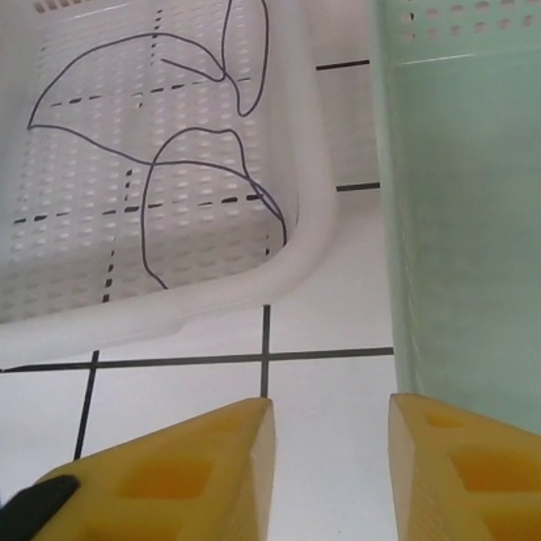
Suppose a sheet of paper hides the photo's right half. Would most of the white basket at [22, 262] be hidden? No
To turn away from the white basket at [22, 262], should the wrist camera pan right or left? Right
